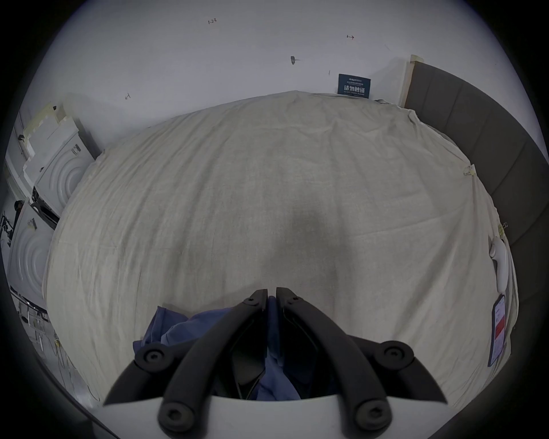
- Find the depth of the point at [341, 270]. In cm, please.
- It's roughly 18.3 centimeters from the lens.
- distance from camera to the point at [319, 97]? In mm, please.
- That's 550 millimeters.
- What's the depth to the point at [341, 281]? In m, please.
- I'd say 0.176 meters.
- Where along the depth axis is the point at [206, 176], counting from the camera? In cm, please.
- Looks like 29.8 centimeters.
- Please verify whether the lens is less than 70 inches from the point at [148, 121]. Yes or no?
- Yes
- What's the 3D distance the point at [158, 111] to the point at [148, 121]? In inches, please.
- About 4.3 inches.
